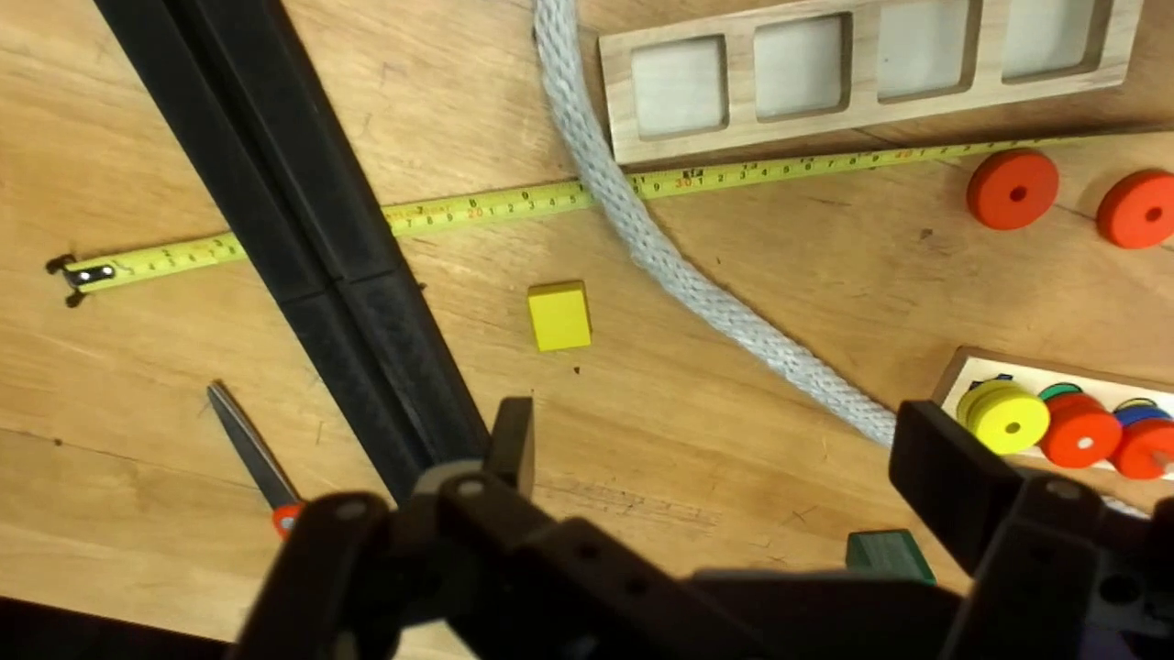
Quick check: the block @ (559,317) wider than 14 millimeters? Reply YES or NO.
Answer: YES
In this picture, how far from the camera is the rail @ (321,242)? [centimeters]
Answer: The rail @ (321,242) sits about 31.5 centimeters away.
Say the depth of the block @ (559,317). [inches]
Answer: Somewhere near 13.2 inches.
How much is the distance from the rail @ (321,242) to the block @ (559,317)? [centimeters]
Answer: The distance is about 11.8 centimeters.
